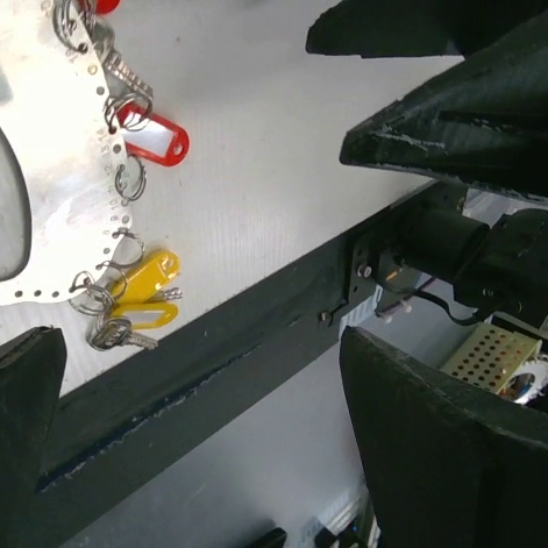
Quick check: width of the red tag seen at (158, 141)?
Answer:
2.2 centimeters
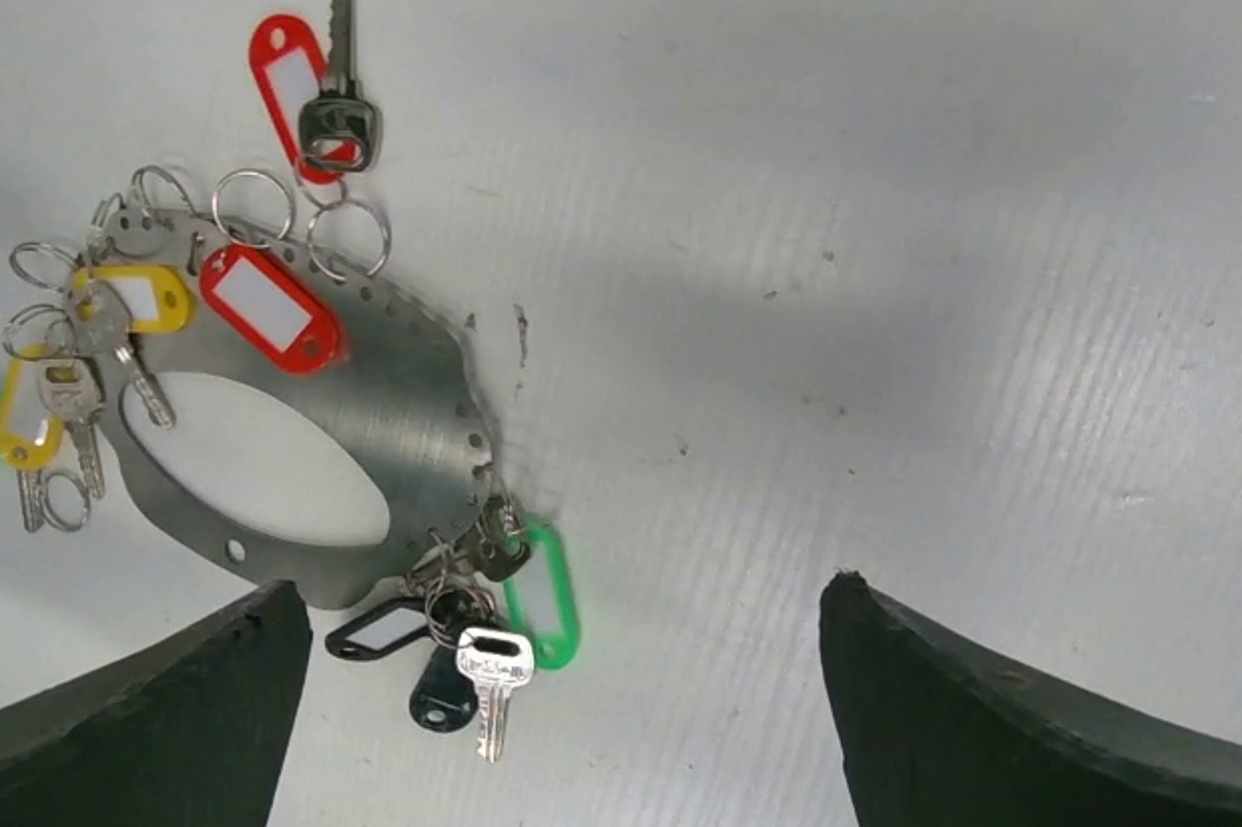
Quick check: width of the red-capped key seen at (275, 312)?
Answer:
2.3 centimeters
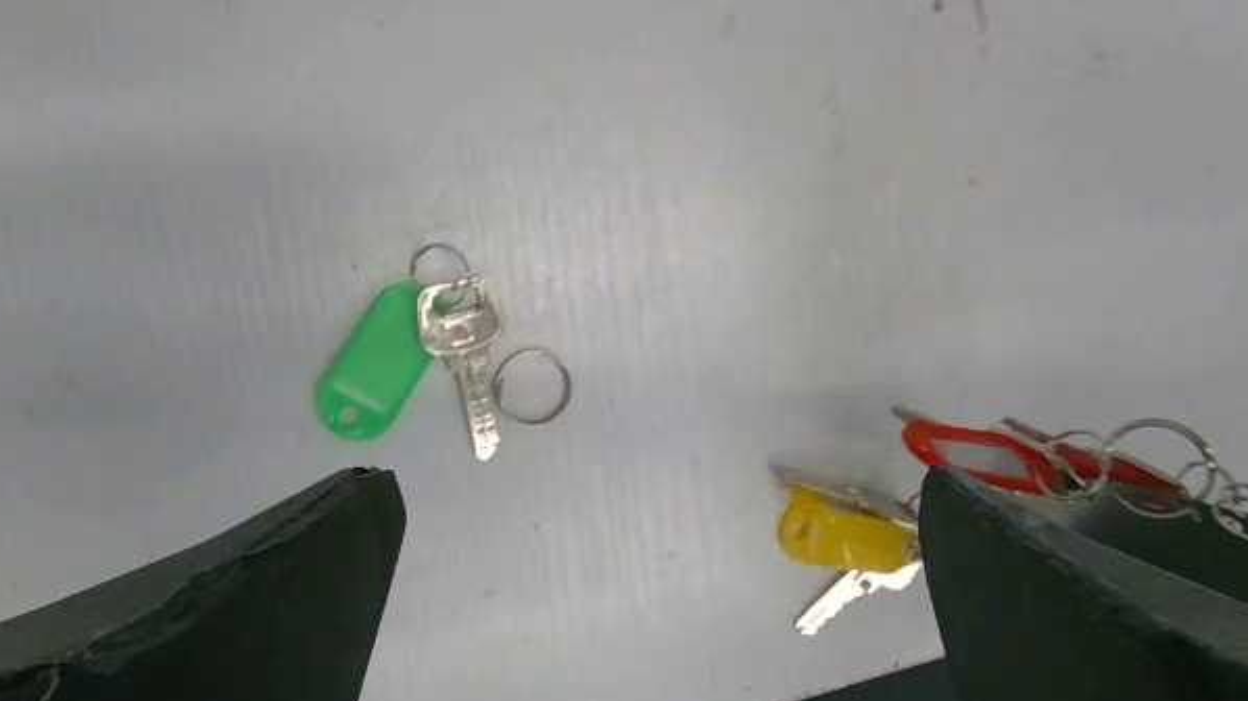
Quick check: width of the green-tagged key seen at (366, 387)?
Answer:
2.2 centimeters
